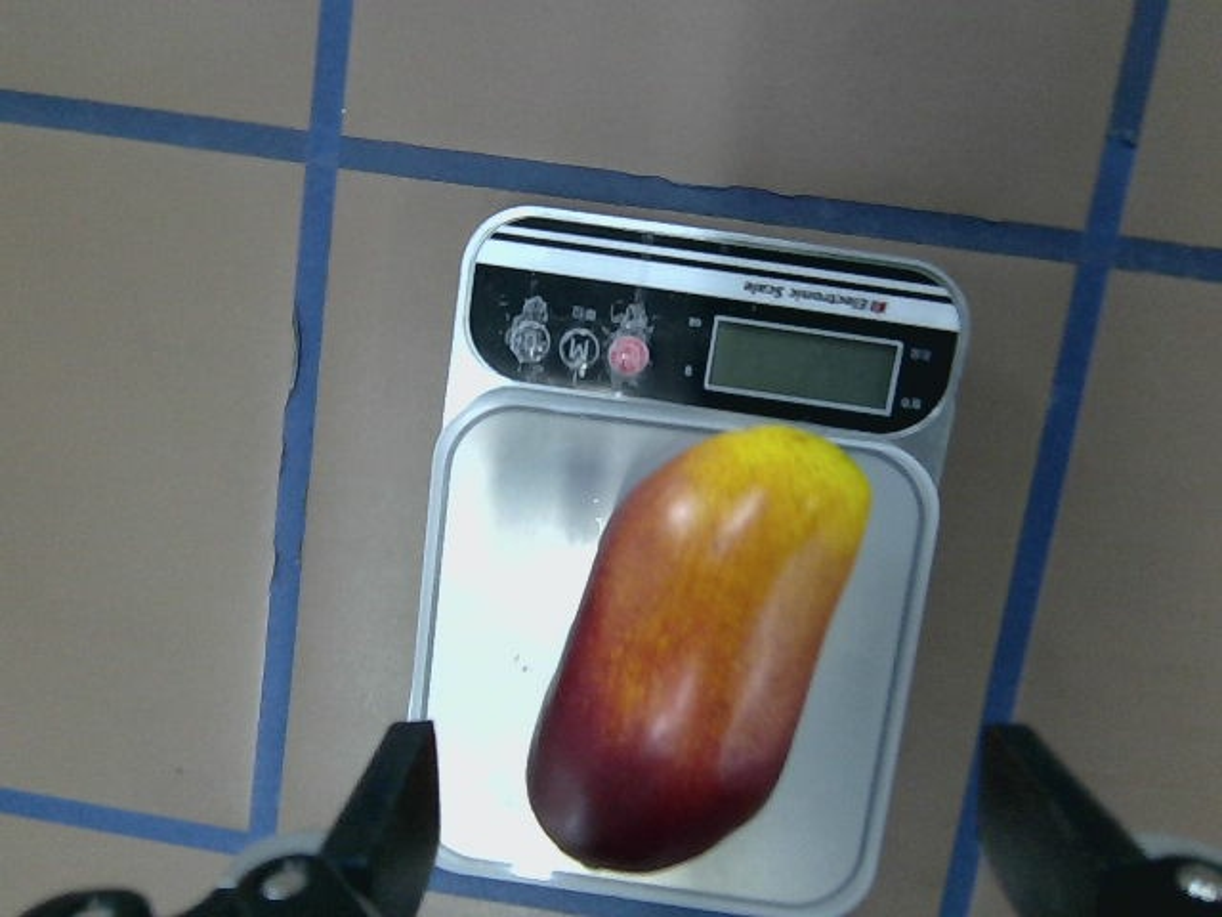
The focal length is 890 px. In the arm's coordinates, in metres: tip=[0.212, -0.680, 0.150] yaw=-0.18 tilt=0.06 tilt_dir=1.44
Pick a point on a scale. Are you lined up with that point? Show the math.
Scale: pixel (617, 339)
Going straight down, the gripper lands at: (682, 599)
Gap right in the picture ≈ -0.016 m
Gap up in the picture ≈ 0.057 m
Picture right, in the arm's axes = (cos(yaw), sin(yaw)) = (cos(-0.18), sin(-0.18)) = (0.984, -0.179)
Picture up, in the arm's axes = (-sin(yaw), cos(yaw)) = (0.179, 0.984)
Move = gap right · picture right + gap up · picture up = -0.016 · (0.984, -0.179) + 0.057 · (0.179, 0.984) = (-0.006, 0.059) m
New position = tip + move = (0.212, -0.680) + (-0.006, 0.059) = (0.206, -0.621) m
Distance to move = √((-0.006)² + 0.059²) = 0.059 m
Lined up (within 0.02 m)? 0.059 ≥ 0.02, so no
